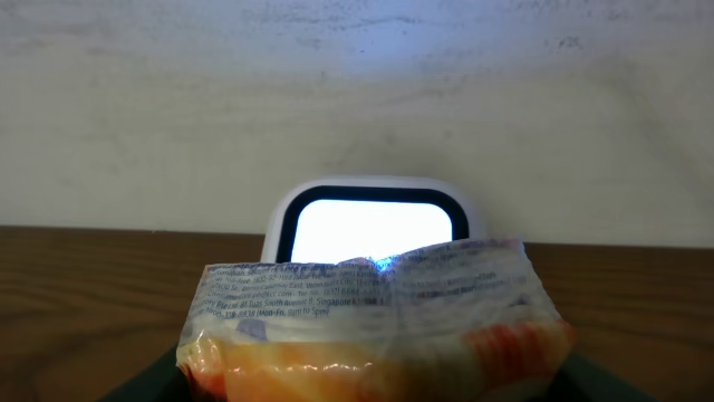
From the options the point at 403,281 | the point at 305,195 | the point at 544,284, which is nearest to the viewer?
the point at 403,281

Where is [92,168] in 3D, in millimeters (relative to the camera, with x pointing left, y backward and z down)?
(165, -227, -20)

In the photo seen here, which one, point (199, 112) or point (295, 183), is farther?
point (295, 183)

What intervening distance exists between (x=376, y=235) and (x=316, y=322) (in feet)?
0.28

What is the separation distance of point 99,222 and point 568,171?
0.32 metres

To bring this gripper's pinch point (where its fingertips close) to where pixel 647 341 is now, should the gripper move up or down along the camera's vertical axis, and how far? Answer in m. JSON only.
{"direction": "down", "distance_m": 0.040}

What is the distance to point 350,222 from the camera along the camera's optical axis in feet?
0.50

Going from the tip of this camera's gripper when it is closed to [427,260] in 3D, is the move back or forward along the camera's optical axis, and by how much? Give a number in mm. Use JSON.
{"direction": "back", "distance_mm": 23}

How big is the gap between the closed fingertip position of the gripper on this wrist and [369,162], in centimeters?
11.9

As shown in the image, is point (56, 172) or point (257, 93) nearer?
point (257, 93)

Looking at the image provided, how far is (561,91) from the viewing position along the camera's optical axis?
16.1cm

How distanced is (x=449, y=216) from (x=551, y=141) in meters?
0.08

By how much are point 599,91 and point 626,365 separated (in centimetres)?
13.7

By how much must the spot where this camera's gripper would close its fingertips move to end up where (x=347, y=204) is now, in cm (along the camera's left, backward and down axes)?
(0.3, -6.1, -3.3)

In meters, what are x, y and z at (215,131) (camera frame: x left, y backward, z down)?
(0.075, -0.195, -0.037)

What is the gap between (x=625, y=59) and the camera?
0.15 meters

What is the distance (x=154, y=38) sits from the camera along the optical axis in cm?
16.2

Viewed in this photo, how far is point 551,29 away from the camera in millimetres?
143

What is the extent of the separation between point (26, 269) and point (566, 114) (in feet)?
1.14

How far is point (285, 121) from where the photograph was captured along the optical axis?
0.610 feet

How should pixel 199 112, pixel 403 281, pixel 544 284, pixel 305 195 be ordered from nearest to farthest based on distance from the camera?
pixel 403 281, pixel 305 195, pixel 199 112, pixel 544 284

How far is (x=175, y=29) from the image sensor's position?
0.16 meters

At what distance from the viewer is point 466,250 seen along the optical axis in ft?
0.24

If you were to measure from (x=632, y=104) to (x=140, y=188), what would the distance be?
0.28 meters

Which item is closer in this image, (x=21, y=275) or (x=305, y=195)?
(x=305, y=195)

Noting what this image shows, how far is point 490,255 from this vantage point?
0.07 metres

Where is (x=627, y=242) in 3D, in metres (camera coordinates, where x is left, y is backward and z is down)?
(-0.174, -0.228, 0.028)
